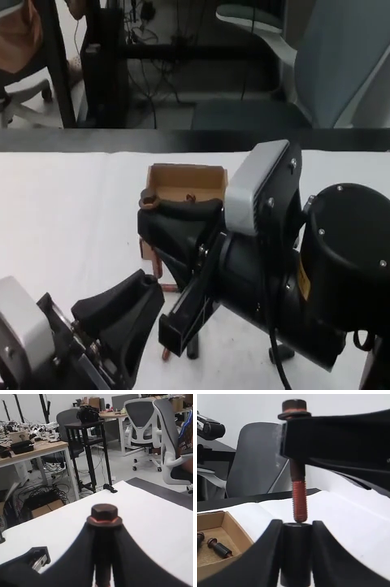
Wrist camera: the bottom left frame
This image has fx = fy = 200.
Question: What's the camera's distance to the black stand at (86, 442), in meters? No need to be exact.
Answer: 2.09

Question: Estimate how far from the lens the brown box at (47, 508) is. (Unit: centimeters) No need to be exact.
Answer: 195

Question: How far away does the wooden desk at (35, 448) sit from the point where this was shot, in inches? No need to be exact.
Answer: 68

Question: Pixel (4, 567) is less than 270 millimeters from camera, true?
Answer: Yes.

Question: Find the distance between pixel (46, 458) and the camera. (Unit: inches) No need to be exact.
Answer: 109

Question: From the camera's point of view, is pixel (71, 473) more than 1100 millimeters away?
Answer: Yes.

